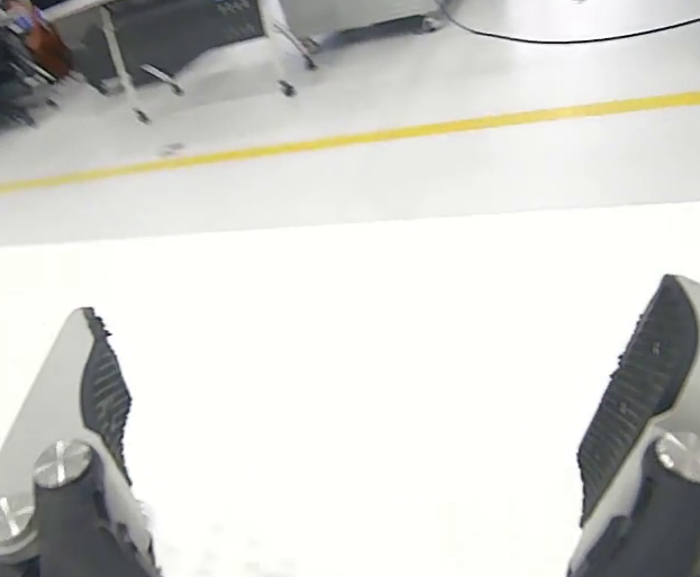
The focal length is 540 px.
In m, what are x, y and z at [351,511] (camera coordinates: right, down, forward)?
(0.002, 0.129, 0.315)

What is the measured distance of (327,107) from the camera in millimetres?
2609

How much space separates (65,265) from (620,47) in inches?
91.41

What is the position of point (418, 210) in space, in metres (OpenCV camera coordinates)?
(0.235, -0.263, 1.770)

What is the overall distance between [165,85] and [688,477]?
168.54 inches

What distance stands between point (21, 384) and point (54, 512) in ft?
1.660

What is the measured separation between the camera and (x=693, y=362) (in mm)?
82

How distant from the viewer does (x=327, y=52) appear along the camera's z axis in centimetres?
324.9

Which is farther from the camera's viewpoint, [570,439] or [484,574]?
[570,439]

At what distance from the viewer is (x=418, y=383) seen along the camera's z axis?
0.369 m

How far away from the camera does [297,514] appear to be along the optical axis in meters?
0.323

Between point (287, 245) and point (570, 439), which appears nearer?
point (570, 439)

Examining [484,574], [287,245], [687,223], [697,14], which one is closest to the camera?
[484,574]

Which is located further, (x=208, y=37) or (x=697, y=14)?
(x=208, y=37)

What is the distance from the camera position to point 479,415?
0.337m

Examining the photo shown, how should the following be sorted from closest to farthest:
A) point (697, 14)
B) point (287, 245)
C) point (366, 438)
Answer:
1. point (366, 438)
2. point (287, 245)
3. point (697, 14)

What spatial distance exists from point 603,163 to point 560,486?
62.87 inches

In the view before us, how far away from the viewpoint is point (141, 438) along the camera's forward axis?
404 millimetres

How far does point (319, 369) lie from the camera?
402mm

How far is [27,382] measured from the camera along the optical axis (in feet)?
1.635

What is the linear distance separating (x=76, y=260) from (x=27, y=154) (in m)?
3.653

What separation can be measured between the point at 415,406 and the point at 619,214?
23.2cm

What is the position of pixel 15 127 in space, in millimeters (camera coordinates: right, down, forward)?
(-2771, -1354, 4270)
